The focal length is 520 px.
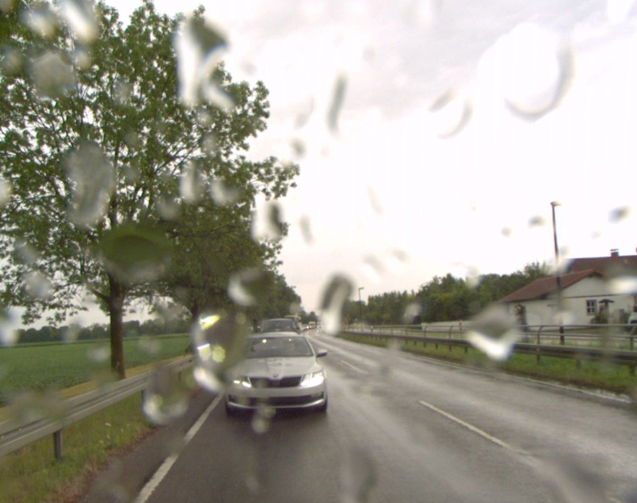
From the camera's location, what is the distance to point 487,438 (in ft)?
23.3

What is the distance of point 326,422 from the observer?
849cm

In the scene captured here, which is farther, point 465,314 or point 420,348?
point 465,314

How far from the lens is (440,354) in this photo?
894 inches

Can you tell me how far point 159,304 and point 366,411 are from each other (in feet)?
113

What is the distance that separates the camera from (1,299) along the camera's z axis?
1960cm

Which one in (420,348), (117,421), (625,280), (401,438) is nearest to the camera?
(401,438)

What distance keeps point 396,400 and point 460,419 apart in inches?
84.6

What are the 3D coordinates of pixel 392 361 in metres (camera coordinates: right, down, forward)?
(2.91, 4.54, 21.39)

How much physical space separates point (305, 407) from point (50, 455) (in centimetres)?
427

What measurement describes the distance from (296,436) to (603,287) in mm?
43339

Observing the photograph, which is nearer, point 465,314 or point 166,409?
point 166,409

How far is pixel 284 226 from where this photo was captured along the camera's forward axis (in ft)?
67.3

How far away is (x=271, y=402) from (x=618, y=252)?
61.0 metres

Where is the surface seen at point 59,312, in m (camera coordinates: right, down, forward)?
(-11.49, 2.64, 21.91)

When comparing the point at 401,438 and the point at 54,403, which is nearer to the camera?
the point at 401,438

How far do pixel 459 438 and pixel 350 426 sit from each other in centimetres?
180

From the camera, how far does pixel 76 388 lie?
78.0 ft

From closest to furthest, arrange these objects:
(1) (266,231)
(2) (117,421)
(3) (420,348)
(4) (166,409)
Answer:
(2) (117,421) < (4) (166,409) < (1) (266,231) < (3) (420,348)

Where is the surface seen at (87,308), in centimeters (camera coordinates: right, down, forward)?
(-1068, 262, 2301)

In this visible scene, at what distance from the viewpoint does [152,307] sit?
4174cm

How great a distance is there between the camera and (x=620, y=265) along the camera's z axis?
188ft

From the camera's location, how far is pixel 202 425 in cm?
846
